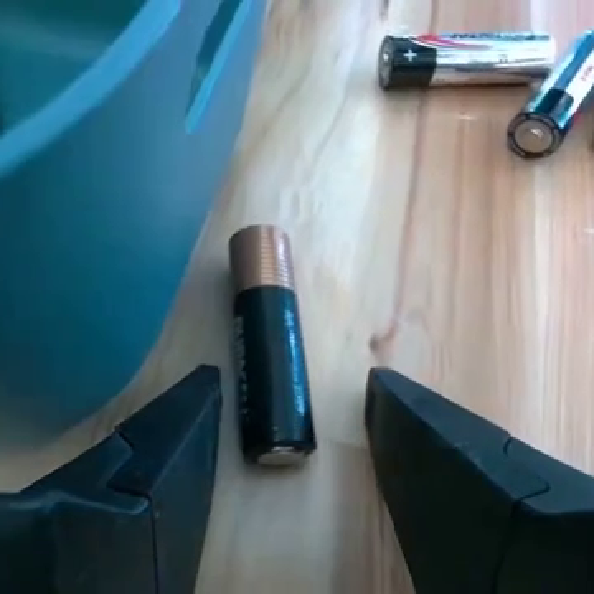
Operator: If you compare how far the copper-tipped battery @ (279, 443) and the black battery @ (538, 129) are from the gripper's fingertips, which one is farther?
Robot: the black battery
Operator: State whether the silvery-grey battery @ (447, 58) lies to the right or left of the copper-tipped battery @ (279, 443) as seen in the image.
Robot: right
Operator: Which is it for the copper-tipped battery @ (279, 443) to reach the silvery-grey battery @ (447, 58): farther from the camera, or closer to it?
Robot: farther
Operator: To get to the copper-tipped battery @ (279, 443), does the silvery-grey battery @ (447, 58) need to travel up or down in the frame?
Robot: down
